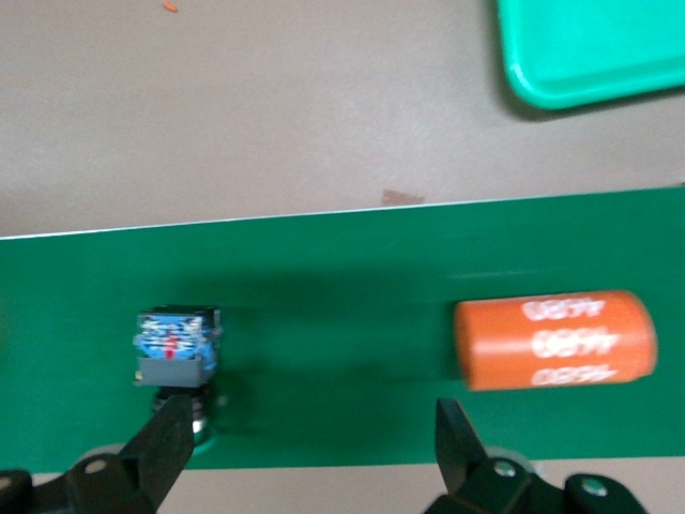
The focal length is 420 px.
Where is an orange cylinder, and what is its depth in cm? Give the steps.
Position in the image: (576, 337)
Edge pixels: (553, 295), (559, 384)
Size in pixels = √((559 - 553)² + (384 - 295)²) = 89 px
True size ≈ 4.2 cm
Depth = focal length × true size / size in pixels = 420 × 4.2 / 89 = 19.8 cm
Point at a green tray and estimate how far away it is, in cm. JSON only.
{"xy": [574, 53], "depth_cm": 26.9}
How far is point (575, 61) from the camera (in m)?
0.270
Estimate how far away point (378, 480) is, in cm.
32.0
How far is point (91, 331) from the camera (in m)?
0.246
